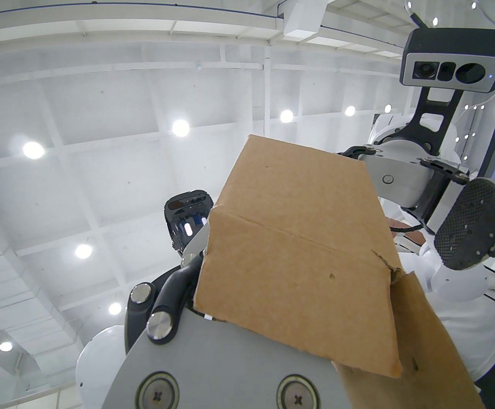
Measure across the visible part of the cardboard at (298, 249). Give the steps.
True span ≈ 6.5 cm
Edges: (210, 227), (390, 272)
Span in the image = √((390 - 210)² + (272 - 227)²) = 186 px
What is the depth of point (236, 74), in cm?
342.1
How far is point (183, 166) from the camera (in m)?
3.811
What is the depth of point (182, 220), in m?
0.538
